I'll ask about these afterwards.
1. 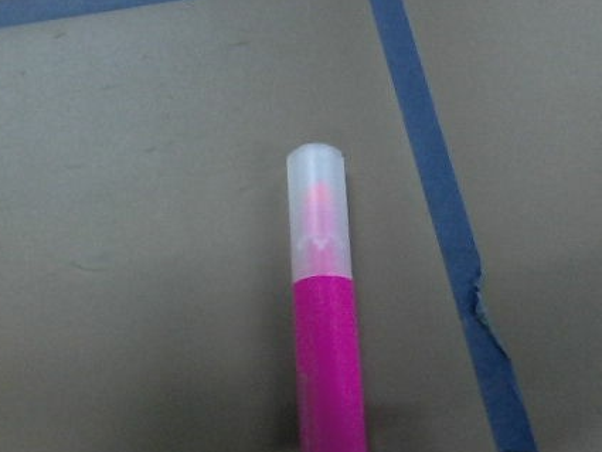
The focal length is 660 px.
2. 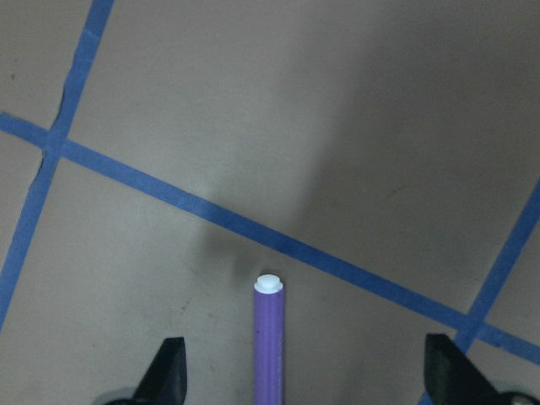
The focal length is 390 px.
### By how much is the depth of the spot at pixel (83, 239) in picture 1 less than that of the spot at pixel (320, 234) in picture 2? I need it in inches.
1.2 in.

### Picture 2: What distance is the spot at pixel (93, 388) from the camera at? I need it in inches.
8.9 in.

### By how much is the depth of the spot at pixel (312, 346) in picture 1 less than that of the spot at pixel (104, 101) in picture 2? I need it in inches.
1.6 in.

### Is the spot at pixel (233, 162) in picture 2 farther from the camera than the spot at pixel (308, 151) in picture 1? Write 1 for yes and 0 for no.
1

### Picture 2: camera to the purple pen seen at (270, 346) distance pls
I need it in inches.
8.1 in.

